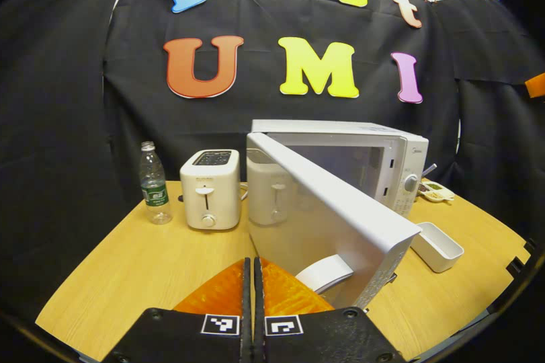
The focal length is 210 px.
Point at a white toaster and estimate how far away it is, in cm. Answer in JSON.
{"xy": [210, 168], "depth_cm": 42.5}
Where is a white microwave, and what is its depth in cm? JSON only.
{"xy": [369, 153], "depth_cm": 45.9}
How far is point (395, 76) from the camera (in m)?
0.757
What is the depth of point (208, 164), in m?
0.455
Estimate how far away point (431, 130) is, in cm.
82.7
